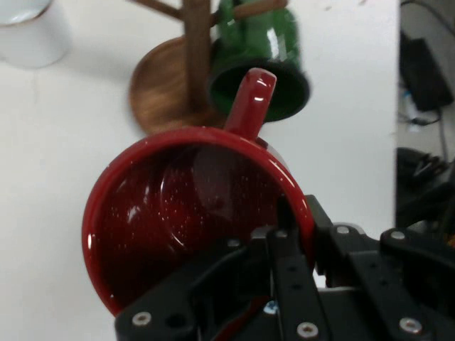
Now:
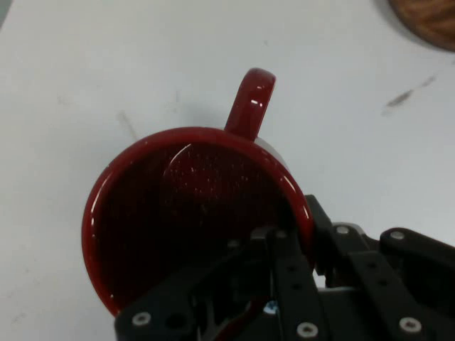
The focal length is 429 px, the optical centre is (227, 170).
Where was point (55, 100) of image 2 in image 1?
out of view
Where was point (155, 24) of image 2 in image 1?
out of view
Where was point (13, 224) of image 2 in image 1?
out of view
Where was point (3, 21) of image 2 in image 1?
out of view
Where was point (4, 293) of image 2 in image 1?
out of view
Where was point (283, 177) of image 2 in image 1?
moved
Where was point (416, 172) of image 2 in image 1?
hidden
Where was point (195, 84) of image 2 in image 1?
out of view
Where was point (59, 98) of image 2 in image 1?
out of view
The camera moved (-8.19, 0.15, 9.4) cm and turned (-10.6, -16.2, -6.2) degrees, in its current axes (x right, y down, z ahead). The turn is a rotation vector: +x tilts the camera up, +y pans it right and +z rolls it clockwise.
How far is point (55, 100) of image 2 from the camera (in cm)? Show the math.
Match in image 1: out of view, so can't triangulate
Estimated depth ≈ 36.2 cm
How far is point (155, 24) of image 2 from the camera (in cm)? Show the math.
Match in image 1: out of view, so can't triangulate
Estimated depth ≈ 35.9 cm
